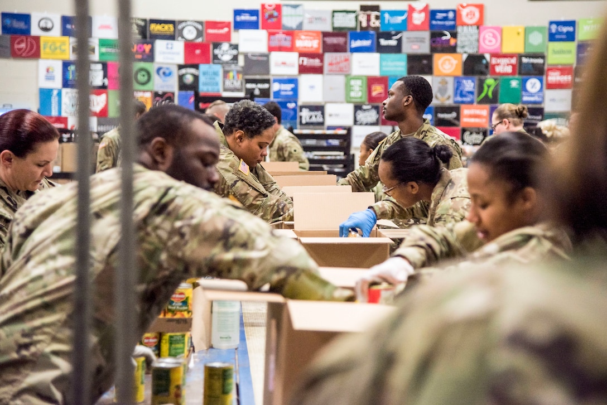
What's the depth of the white glove at pixel (384,274) in this frame? No need to be exact. Reply in plain English.
The white glove at pixel (384,274) is at a depth of 8 feet.
Range to the person wearing eyeglasses at pixel (422,182)? No need to be exact. Reply in plain English.
Measured from the camera, the person wearing eyeglasses at pixel (422,182) is 12 feet away.
In terms of depth, which comes first from the camera: the soldier in camouflage uniform at pixel (486,217) or the open cardboard box at pixel (327,227)? Reply in plain English.
In this photo, of the soldier in camouflage uniform at pixel (486,217) and the open cardboard box at pixel (327,227), the one closer to the camera is the soldier in camouflage uniform.
Is the distance from the camera to the spot at pixel (206,133) greater than the distance to the spot at pixel (27,135)? Answer yes or no.
No
distance camera the spot at pixel (216,346)
No need to be exact. Reply in plain English.
The spot at pixel (216,346) is at a depth of 12 feet.
How far is the white glove at pixel (384,274) from the open cardboard box at pixel (327,227)? No need to be exact. Reply in plain English.
The open cardboard box at pixel (327,227) lies at a distance from the white glove at pixel (384,274) of about 5 feet.
Looking at this photo, what's the depth of the spot at pixel (125,304)? No need to be exact. Reply in plain English.
The distance between the lens and the spot at pixel (125,304) is 6 feet.
